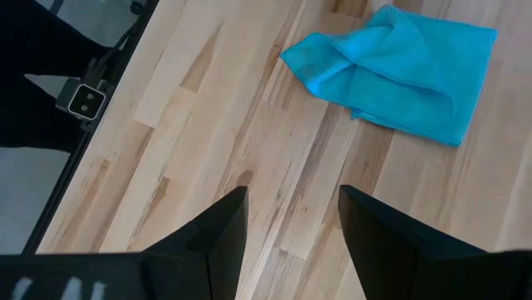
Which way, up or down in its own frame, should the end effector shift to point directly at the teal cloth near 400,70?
Up.

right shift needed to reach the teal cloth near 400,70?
Yes.

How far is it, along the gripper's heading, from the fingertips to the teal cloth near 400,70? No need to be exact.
24 centimeters.

